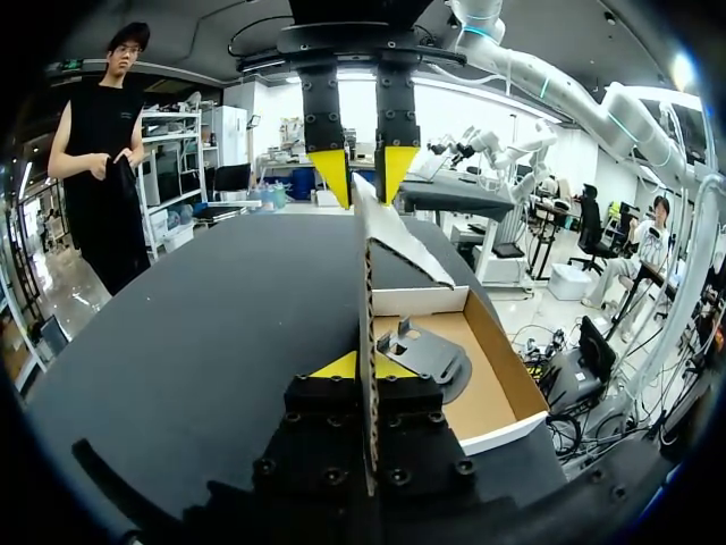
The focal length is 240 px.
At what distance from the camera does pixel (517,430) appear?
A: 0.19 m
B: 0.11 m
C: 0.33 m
B
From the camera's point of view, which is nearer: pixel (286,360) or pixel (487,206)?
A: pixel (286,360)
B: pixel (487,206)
A
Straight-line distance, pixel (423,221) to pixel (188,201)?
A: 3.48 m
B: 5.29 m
A
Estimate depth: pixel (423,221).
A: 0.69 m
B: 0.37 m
A
